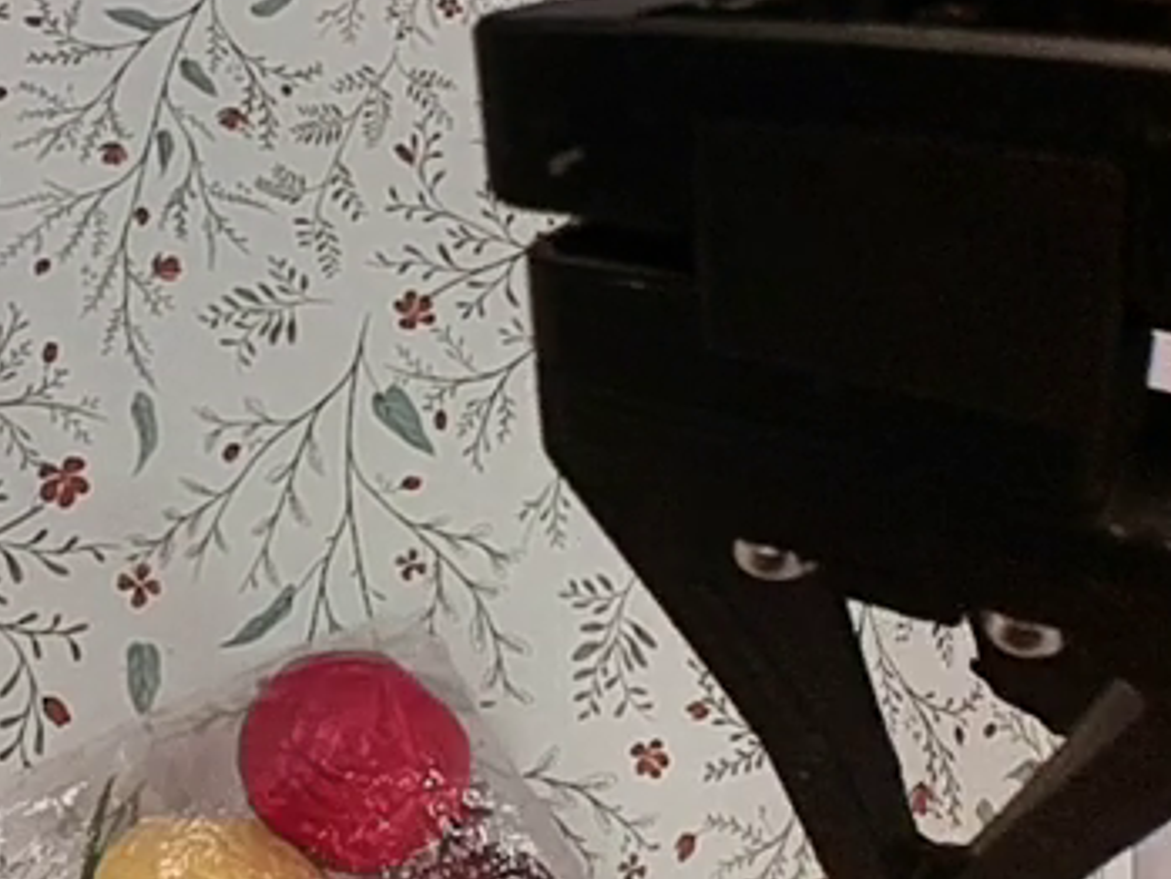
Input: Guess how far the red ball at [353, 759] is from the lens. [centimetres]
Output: roughly 33.1 centimetres
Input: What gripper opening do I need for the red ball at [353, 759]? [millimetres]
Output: roughly 71 millimetres
